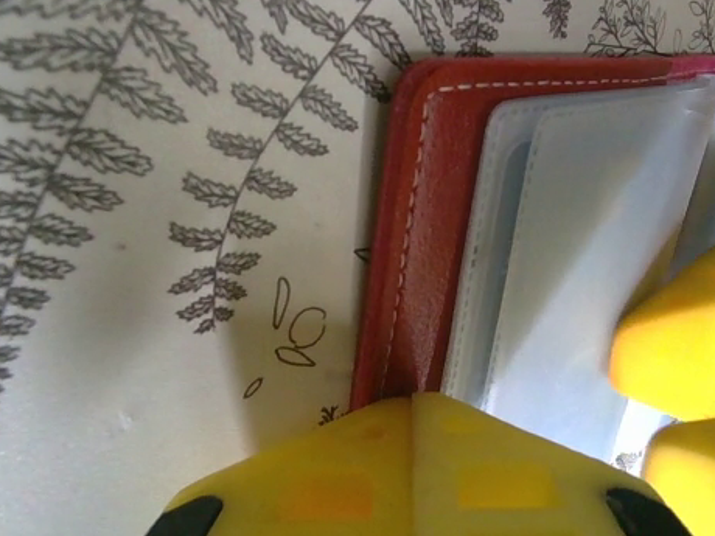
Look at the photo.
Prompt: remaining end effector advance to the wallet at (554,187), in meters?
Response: 0.016 meters

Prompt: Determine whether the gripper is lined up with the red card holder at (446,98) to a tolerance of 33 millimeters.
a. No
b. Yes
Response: a

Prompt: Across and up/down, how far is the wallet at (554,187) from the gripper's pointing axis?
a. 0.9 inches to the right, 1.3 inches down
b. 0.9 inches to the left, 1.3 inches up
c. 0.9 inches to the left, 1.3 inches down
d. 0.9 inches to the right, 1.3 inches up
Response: d

